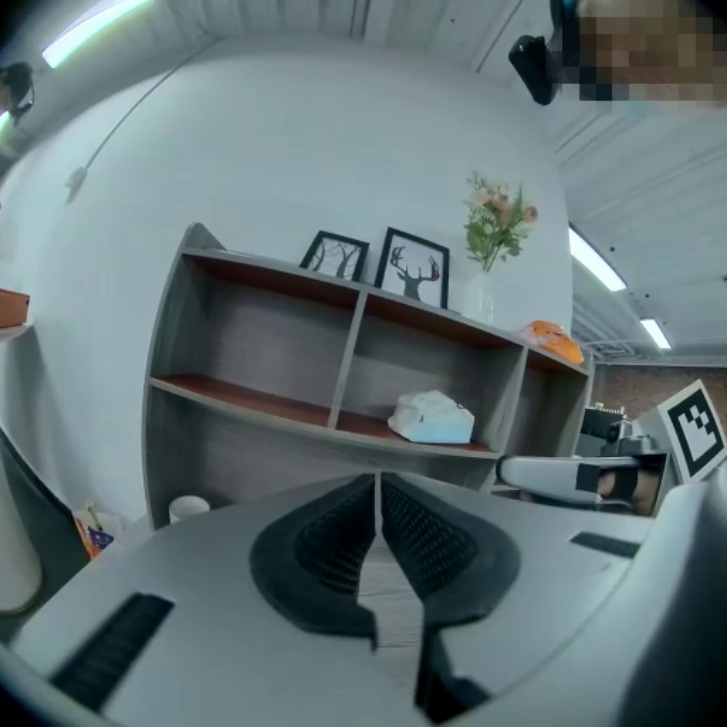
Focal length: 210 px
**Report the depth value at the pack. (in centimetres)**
~34.2 cm

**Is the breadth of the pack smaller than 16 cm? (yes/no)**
Yes

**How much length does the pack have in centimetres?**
~15.2 cm

